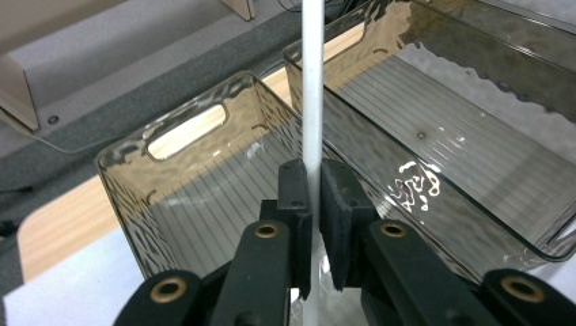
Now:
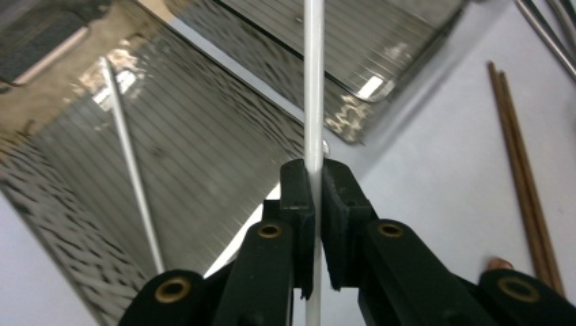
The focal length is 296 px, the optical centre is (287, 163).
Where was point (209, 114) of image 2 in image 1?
hidden
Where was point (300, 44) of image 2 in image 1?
[425, 160]
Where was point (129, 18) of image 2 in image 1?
[261, 111]
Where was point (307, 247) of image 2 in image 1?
on the gripper
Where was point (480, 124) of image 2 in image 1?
out of view
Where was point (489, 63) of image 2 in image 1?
out of view
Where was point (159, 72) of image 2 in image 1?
[279, 164]
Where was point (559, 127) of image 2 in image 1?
out of view
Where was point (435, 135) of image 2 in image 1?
out of view
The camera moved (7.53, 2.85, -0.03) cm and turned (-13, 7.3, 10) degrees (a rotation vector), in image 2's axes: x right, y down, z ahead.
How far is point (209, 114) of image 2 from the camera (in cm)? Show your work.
Same point in image 1: hidden, so can't triangulate
Depth by eye ≈ 27.1 cm
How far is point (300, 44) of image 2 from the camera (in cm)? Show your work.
Same point in image 1: (425, 160)
Lens distortion: small
Without the rotation = (425, 160) rotated by (13, -7.3, -10) degrees = (377, 73)
Parallax in x = 377 − 300 = 77 px
Pixels from centre = 377 − 287 = 90 px
Depth = (focal length × move right − pixels from centre × move ahead) ÷ parallax = (296 × 7.53 − 90 × (-0.03)) ÷ 77 = (2228.88 − (-2.7)) ÷ 77 = 2231.58 ÷ 77 = 29.0 cm
